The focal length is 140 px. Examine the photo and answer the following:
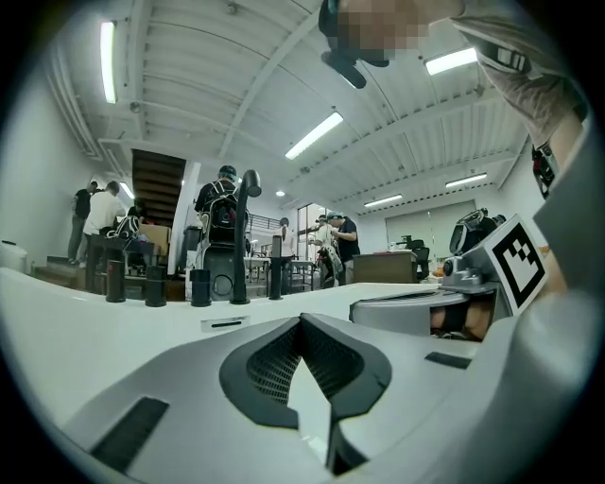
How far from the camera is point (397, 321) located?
0.314ft

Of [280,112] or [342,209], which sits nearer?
[280,112]

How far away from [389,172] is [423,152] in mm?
914

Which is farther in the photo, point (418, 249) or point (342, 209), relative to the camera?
point (342, 209)

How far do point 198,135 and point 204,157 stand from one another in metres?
0.424

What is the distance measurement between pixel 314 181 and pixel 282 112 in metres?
2.040

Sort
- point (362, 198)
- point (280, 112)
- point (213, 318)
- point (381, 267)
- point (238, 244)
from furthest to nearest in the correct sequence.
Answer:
1. point (362, 198)
2. point (280, 112)
3. point (381, 267)
4. point (238, 244)
5. point (213, 318)

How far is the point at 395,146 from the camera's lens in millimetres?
2153

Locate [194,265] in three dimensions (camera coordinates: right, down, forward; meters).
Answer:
(-1.403, 0.320, 1.579)

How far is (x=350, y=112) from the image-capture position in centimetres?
162.0

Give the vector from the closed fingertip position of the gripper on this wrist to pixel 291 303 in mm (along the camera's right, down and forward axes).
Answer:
(-38, 125, 270)

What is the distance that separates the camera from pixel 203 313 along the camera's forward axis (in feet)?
0.793

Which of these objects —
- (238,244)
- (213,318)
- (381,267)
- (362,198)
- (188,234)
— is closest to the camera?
(213,318)

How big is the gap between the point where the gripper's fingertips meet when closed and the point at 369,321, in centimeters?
5.9

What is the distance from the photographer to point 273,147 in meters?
2.385

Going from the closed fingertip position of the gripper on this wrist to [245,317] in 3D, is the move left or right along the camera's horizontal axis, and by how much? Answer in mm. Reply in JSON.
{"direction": "left", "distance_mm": 140}

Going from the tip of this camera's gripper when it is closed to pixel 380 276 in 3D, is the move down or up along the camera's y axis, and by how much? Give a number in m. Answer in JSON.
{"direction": "down", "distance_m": 0.216}

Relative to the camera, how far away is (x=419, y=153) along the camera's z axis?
7.131 feet

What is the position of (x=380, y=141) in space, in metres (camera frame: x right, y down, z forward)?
(1.305, -1.660, 1.907)

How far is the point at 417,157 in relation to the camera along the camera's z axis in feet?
7.506

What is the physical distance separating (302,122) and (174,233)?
2847mm

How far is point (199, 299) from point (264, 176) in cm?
345.7

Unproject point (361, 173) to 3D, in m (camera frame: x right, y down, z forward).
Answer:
(1.440, -1.634, 3.113)

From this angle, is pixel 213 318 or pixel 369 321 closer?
pixel 369 321

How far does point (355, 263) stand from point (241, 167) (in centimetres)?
296.7

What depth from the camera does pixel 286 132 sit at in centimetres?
208.3

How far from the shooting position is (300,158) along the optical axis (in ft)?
8.973
